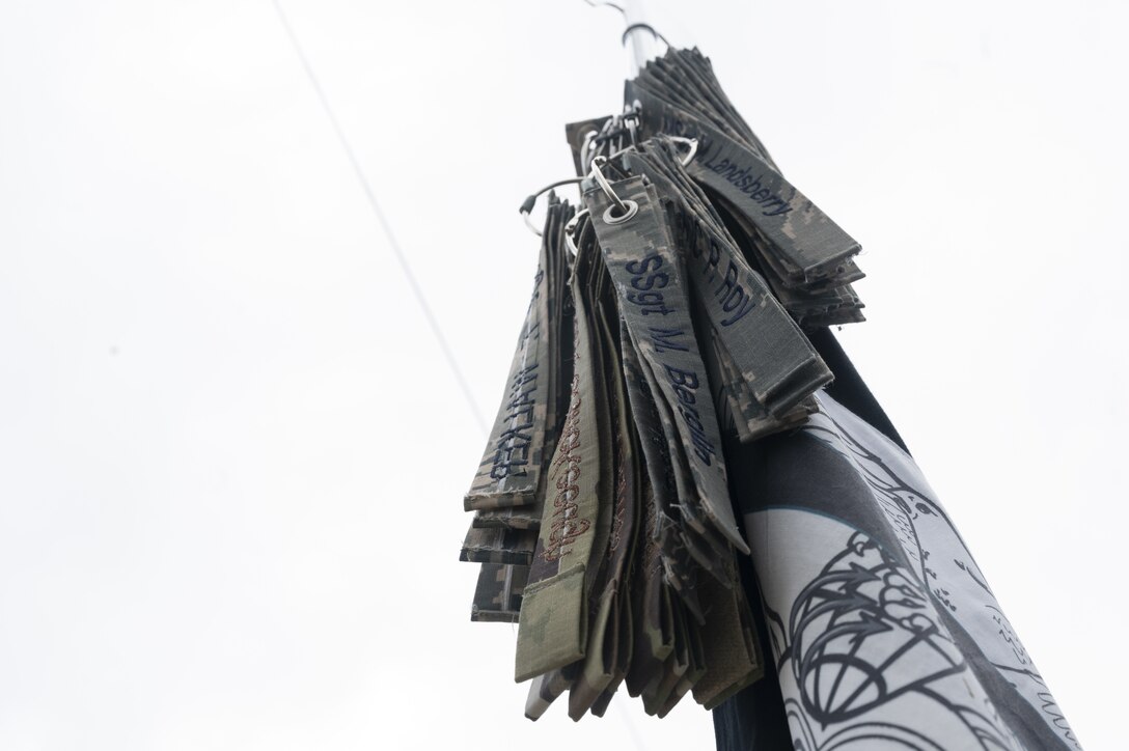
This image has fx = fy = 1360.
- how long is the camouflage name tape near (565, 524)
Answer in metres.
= 0.136
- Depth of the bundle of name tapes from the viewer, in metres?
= 0.431
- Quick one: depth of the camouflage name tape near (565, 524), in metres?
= 0.441
